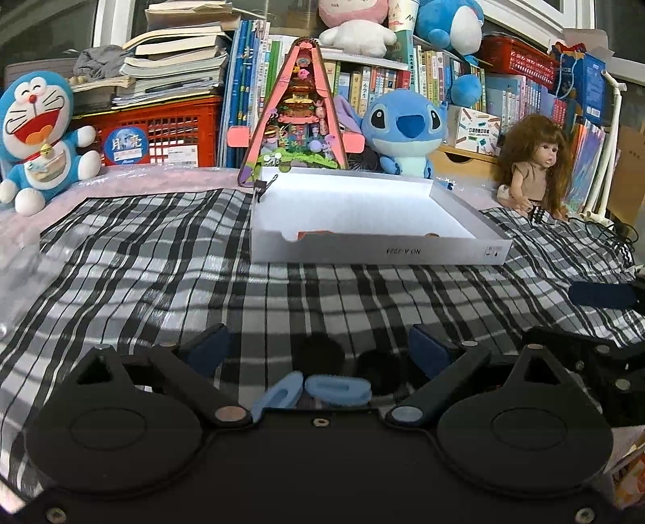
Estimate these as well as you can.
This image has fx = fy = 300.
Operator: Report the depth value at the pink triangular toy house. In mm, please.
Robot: ~428 millimeters
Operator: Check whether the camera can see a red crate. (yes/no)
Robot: yes
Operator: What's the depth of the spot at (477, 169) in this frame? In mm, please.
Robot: ~587 millimeters
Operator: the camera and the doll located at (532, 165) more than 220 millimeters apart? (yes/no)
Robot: yes
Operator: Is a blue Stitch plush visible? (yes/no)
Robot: yes
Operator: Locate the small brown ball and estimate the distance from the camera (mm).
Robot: not in the image
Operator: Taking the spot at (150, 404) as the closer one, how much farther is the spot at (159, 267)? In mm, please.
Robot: ~195 millimeters
